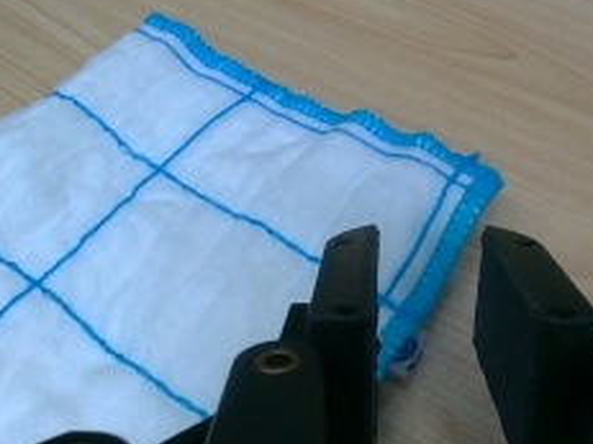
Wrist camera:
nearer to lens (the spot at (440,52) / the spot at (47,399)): The spot at (47,399).
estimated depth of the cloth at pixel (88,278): 159 mm.
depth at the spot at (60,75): 208 mm.
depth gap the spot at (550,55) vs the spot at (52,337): 41 mm.
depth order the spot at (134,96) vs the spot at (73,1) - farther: The spot at (73,1).
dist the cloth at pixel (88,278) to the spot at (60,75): 86 mm.
